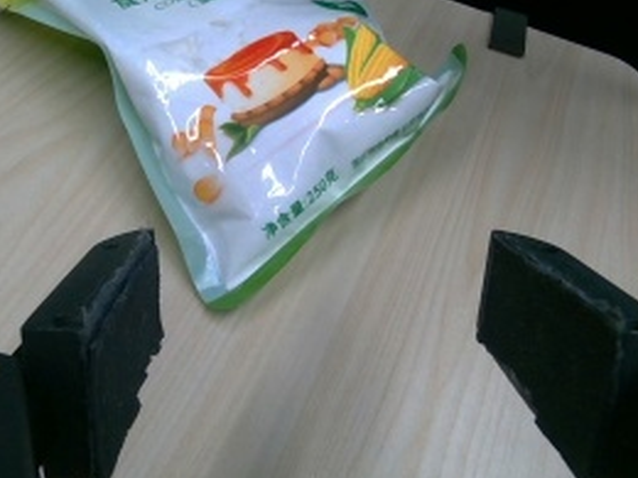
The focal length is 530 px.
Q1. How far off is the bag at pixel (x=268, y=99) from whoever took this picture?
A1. approx. 18.7 centimeters

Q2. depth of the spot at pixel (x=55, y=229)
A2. approx. 18.7 centimeters

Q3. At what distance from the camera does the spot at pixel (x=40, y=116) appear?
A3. approx. 21.7 centimeters

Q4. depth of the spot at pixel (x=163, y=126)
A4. approx. 18.4 centimeters

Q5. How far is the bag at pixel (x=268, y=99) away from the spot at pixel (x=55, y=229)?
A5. approx. 9.1 centimeters

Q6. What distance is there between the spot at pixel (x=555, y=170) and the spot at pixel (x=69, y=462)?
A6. approx. 24.2 centimeters

